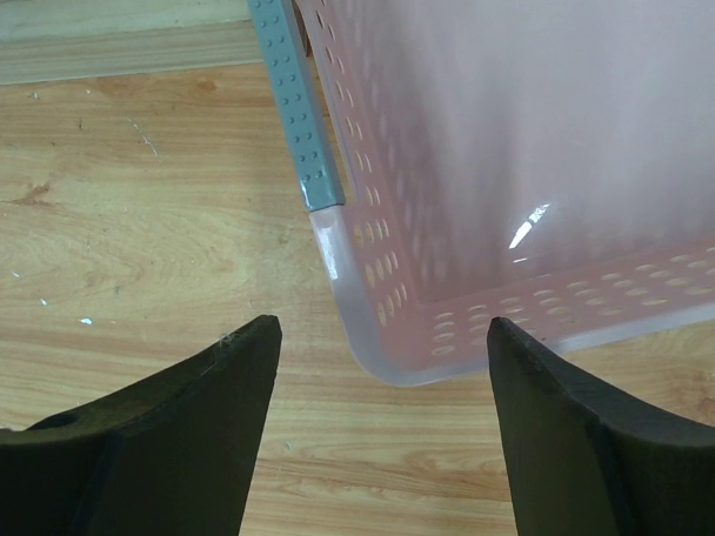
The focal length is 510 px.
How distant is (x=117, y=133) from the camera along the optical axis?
0.268 meters

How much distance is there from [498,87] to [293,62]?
109 mm

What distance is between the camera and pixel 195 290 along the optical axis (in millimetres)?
270

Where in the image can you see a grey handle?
(298, 113)

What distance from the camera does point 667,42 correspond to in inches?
8.32

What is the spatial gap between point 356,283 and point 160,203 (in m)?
0.146

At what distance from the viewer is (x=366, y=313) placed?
169 millimetres

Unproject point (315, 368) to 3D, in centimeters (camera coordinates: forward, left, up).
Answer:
(26.3, 2.1, -5.1)

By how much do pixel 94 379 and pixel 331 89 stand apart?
206mm

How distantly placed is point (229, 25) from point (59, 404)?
0.225m

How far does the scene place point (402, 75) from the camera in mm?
236

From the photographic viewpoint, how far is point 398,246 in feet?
0.772

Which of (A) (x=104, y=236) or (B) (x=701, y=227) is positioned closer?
(B) (x=701, y=227)

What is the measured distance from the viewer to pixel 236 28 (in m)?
0.204

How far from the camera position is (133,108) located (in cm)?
26.5

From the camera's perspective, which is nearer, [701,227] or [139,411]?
[139,411]

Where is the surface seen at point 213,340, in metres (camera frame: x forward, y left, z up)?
(0.271, 0.074, -0.038)

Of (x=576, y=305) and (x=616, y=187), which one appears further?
(x=616, y=187)
